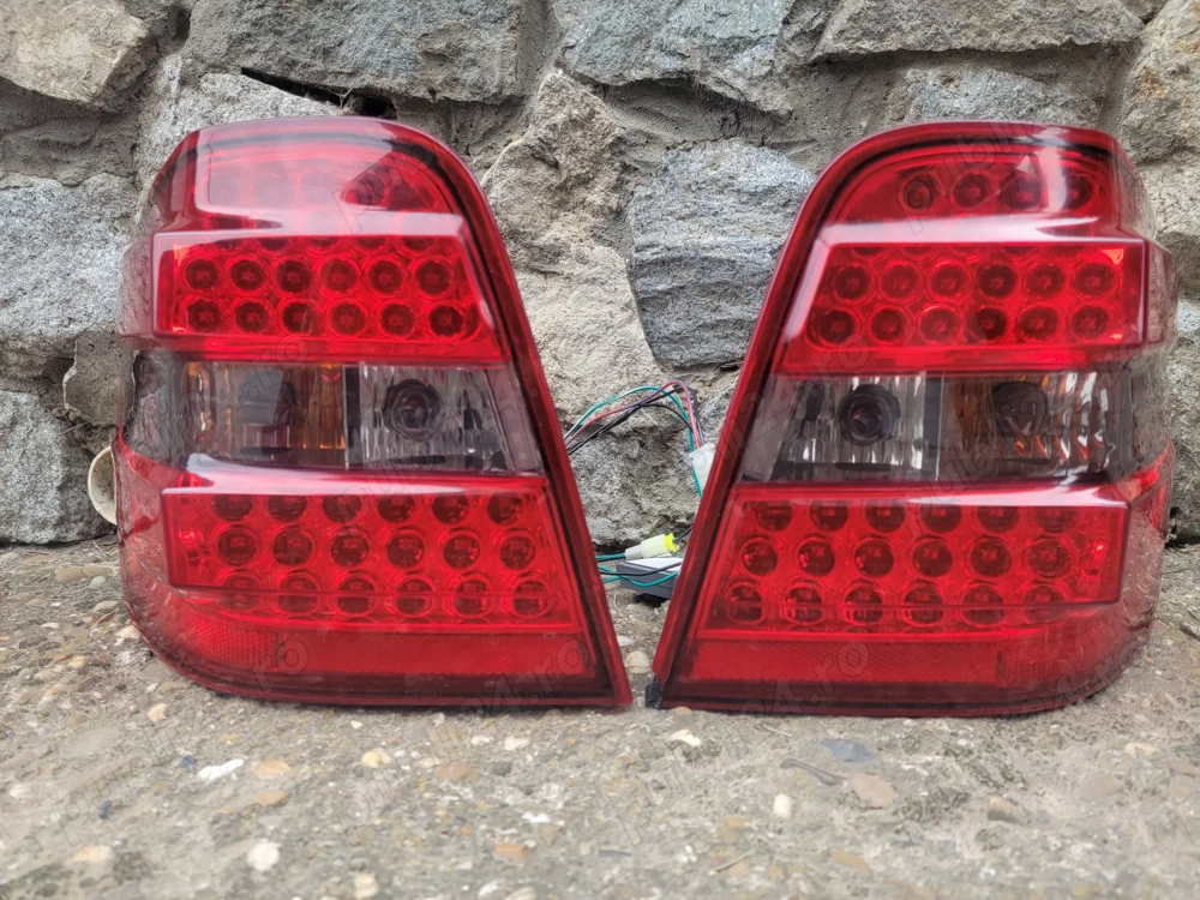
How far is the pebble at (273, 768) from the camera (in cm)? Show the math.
Edge pixels: (252, 771), (290, 767)
True size ≈ 2.4 cm
Apparent size = √((290 - 252)² + (771 - 767)²) = 38 px
Focal length ≈ 830 px
Depth = focal length × true size / apparent size = 830 × 2.4 / 38 = 52.4 cm
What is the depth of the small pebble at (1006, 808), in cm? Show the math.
Edge pixels: (986, 807), (1025, 813)
True size ≈ 2.2 cm
Apparent size = √((1025 - 986)² + (813 - 807)²) = 39 px
Depth = focal length × true size / apparent size = 830 × 2.2 / 39 = 46.8 cm
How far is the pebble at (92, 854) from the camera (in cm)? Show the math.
Edge pixels: (72, 855), (113, 854)
True size ≈ 2.0 cm
Apparent size = √((113 - 72)² + (855 - 854)²) = 41 px
Depth = focal length × true size / apparent size = 830 × 2.0 / 41 = 40.5 cm
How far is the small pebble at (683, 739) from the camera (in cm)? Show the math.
Edge pixels: (671, 734), (702, 745)
True size ≈ 2.1 cm
Apparent size = √((702 - 671)² + (745 - 734)²) = 33 px
Depth = focal length × true size / apparent size = 830 × 2.1 / 33 = 52.8 cm
